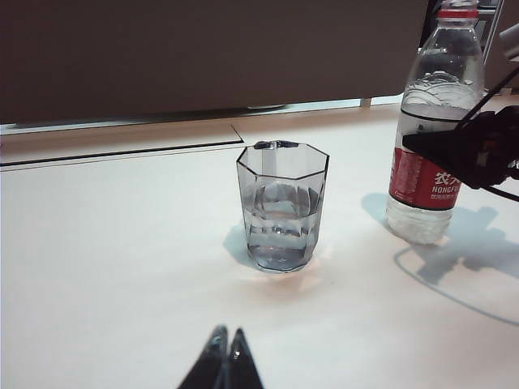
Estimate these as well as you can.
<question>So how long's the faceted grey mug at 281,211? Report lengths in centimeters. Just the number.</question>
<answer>12.3</answer>
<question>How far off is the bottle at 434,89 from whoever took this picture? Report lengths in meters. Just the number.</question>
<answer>0.317</answer>
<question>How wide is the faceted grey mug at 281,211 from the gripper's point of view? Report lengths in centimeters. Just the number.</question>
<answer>7.0</answer>
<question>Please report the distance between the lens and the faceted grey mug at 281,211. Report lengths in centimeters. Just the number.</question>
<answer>30.4</answer>
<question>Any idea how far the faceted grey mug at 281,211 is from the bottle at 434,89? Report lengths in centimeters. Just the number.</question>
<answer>16.8</answer>
